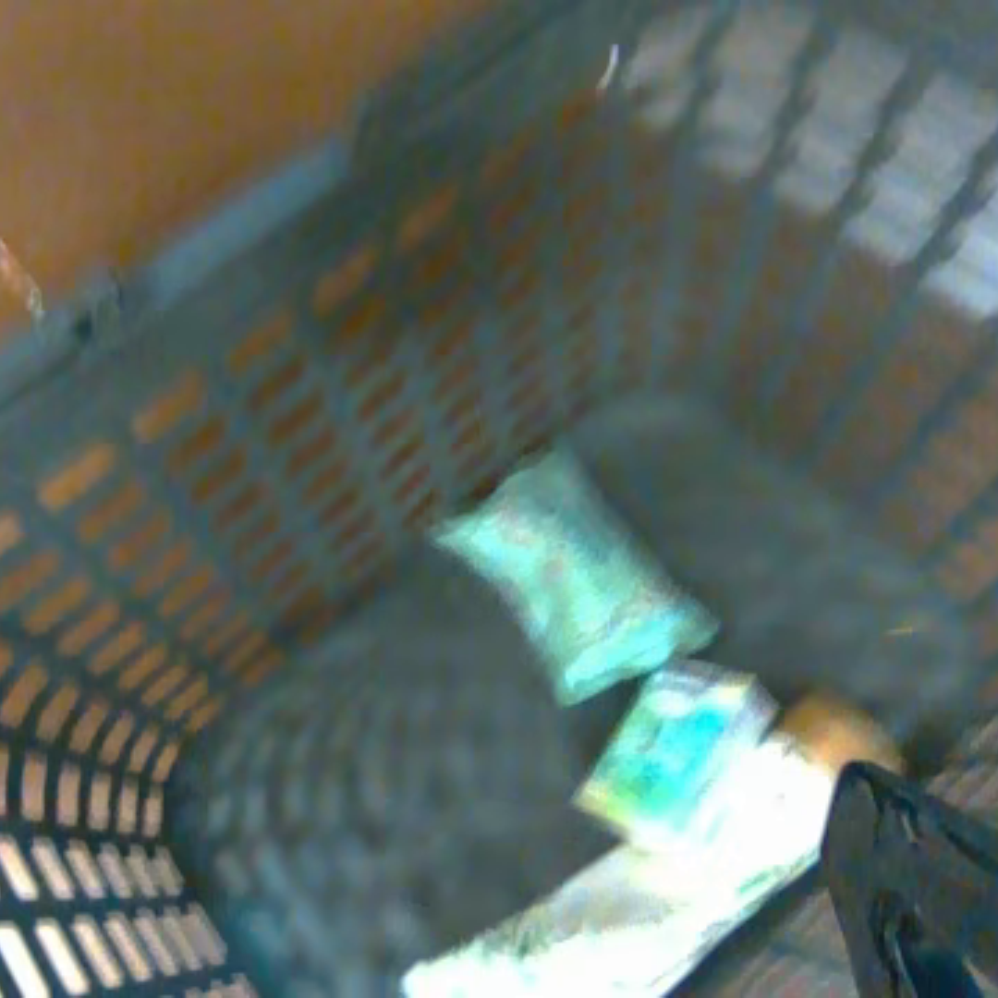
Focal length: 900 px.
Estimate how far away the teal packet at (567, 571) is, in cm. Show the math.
Physical size ≈ 11.5 cm
Endpoints: (500, 487), (647, 671)
Apparent size = √((647 - 500)² + (671 - 487)²) = 236 px
Depth = focal length × physical size / apparent size = 900 × 11.5 / 236 = 43.9 cm
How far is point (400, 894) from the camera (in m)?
0.406
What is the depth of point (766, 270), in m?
0.378
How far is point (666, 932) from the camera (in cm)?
34.7
